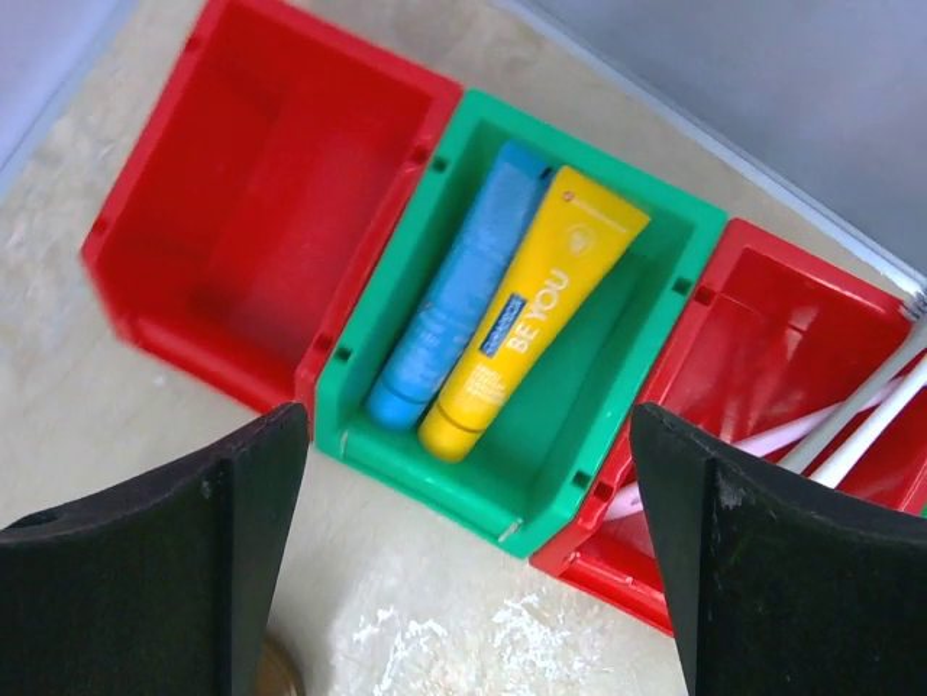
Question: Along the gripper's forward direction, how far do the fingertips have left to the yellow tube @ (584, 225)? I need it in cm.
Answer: Approximately 11.2 cm.

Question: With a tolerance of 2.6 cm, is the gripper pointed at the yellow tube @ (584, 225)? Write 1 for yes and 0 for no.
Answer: 0

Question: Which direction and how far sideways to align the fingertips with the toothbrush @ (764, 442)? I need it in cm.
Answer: 13.2 cm right.

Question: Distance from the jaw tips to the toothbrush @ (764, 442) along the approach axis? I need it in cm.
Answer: Approximately 4.7 cm.

